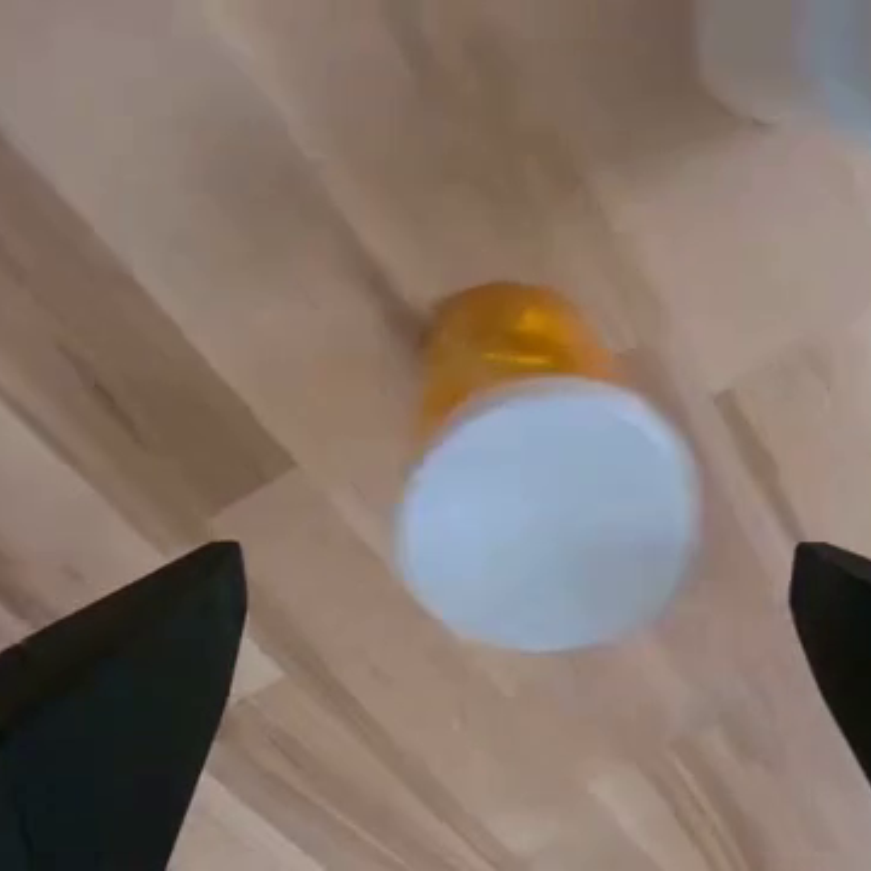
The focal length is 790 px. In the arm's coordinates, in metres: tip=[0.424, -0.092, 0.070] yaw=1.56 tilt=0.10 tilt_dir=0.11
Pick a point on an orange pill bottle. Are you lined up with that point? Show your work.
Orange pill bottle: at (543, 473)
Where the gripper would land: (521, 533)
Offset right in the picture ≈ 0.003 m
Offset up in the picture ≈ 0.010 m
Picture right, in the arm's axes = (cos(yaw), sin(yaw)) = (cos(1.56), sin(1.56)) = (0.011, 1.000)
Picture up, in the arm's axes = (-sin(yaw), cos(yaw)) = (-1.000, 0.011)
Move = offset right * picture right + offset up * picture up = 0.003 * (0.011, 1.000) + 0.010 * (-1.000, 0.011) = (-0.010, 0.003) m
Target = tip + move = (0.424, -0.092) + (-0.010, 0.003) = (0.414, -0.089) m
Distance to move = sqrt((-0.010)^2 + 0.003^2) = 0.010 m
Lined up (within 0.02 m)? 0.010 < 0.02, so yes
